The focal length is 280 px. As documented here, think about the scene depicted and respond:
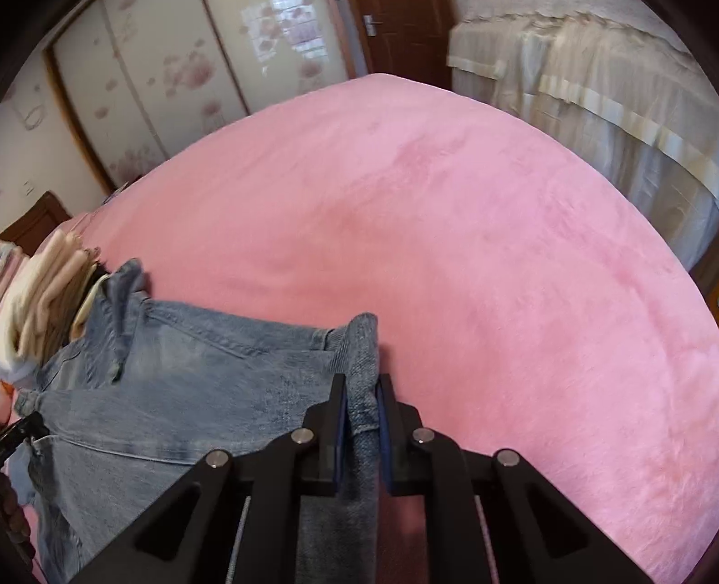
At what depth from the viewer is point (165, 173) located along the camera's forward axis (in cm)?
77.3

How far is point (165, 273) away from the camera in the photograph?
0.928 feet

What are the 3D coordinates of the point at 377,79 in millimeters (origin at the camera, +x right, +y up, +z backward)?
(63, 790, -810)

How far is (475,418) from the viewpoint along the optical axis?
4.61 inches

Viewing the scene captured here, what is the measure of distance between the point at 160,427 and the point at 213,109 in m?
1.982

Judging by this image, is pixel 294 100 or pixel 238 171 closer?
pixel 238 171

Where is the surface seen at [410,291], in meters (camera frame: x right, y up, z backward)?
(0.032, 0.001, -0.175)

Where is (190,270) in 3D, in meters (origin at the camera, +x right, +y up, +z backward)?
(-0.185, 0.026, -0.265)

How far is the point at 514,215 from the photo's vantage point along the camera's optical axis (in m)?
0.197

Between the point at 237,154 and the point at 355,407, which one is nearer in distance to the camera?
the point at 355,407

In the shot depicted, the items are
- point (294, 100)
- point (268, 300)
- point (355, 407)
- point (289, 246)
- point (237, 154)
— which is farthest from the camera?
point (294, 100)

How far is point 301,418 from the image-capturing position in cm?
12.9

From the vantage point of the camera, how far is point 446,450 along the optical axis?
2.60 inches

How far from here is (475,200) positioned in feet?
0.720

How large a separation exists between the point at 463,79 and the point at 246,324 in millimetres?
1626

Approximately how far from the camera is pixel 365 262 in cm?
20.2

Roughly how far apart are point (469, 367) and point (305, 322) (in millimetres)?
105

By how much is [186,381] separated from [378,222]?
0.198 meters

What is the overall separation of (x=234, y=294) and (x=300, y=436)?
17.3 cm

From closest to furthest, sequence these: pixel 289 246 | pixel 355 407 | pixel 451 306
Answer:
1. pixel 355 407
2. pixel 451 306
3. pixel 289 246

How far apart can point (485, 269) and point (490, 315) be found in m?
0.036

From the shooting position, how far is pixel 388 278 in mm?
187

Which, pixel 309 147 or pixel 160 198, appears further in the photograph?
pixel 160 198
